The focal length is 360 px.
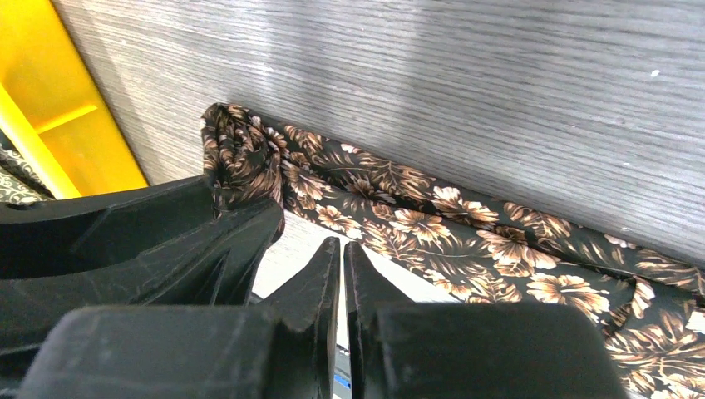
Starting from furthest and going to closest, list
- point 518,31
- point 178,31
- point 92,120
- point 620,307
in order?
point 92,120, point 178,31, point 620,307, point 518,31

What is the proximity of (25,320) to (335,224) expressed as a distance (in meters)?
0.12

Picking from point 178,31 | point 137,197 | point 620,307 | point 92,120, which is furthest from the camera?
point 92,120

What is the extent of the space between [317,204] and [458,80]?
8.9 centimetres

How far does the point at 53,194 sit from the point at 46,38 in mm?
98

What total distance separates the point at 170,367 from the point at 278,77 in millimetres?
141

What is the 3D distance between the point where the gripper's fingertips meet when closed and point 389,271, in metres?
0.05

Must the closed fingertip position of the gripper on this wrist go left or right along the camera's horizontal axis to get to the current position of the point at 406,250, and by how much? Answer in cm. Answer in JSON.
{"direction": "right", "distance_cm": 2.9}

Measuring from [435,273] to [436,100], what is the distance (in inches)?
2.99

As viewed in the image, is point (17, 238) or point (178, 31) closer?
point (17, 238)

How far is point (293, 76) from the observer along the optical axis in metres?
0.15

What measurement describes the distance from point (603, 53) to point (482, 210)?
2.33 inches

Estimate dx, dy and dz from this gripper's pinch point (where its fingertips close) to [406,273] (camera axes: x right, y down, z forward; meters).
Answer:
(0.033, 0.018, 0.037)

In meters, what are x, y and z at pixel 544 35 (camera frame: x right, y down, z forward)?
(0.051, -0.044, 0.093)

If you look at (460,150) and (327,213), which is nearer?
(460,150)

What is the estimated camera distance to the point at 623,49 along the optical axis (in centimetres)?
8.6

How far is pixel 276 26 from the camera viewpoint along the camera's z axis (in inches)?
5.42

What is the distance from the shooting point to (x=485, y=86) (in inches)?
4.29

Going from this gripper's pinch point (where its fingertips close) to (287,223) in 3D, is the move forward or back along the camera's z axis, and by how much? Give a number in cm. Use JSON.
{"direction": "forward", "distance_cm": 7.3}

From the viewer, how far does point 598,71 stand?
3.60 inches

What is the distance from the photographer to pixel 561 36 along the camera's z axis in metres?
0.09

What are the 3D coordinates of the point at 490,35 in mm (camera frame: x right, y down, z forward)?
(40, -47, 100)

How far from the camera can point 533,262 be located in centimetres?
12.6

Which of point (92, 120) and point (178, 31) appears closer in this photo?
point (178, 31)

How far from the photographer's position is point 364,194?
16.2 centimetres

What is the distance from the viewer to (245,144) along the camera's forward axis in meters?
0.17

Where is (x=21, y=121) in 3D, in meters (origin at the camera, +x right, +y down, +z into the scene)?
(-0.190, -0.048, 0.207)
